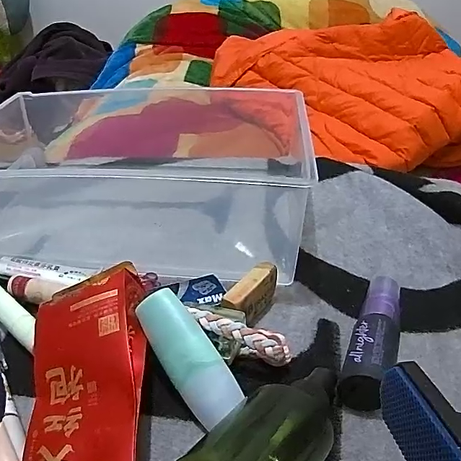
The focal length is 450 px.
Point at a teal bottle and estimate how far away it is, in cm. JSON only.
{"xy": [193, 356], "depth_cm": 19.0}
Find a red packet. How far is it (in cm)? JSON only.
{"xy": [83, 405], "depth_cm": 17.6}
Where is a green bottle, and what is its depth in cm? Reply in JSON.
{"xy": [257, 457], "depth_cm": 12.9}
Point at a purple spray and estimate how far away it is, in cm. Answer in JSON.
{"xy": [374, 340], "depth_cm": 19.4}
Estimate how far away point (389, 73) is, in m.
0.569
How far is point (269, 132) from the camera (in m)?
0.362
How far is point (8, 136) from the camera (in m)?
0.364
